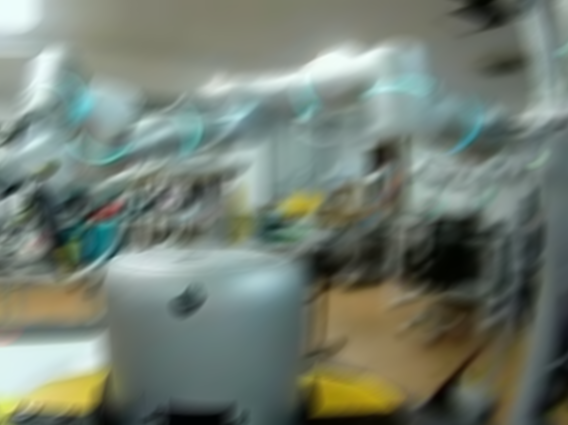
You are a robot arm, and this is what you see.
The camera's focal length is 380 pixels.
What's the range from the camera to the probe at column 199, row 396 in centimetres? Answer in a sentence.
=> The camera sees the probe at column 199, row 396 at a depth of 7.0 centimeters.
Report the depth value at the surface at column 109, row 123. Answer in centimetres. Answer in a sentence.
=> In this image, the depth of the surface at column 109, row 123 is roughly 58.4 centimeters.
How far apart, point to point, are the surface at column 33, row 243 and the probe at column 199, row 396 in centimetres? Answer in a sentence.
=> The distance separating the surface at column 33, row 243 and the probe at column 199, row 396 is roughly 178.8 centimeters.
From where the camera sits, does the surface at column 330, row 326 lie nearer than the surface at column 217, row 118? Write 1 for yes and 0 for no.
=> 0
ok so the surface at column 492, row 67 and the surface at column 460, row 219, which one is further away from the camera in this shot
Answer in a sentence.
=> Of the surface at column 492, row 67 and the surface at column 460, row 219, the camera is farther from the surface at column 492, row 67.
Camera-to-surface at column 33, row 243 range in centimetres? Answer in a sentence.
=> The camera sees the surface at column 33, row 243 at a depth of 146.8 centimeters.
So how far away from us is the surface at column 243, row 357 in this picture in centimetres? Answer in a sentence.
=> From the look of it, the surface at column 243, row 357 is 7.3 centimeters from the camera.
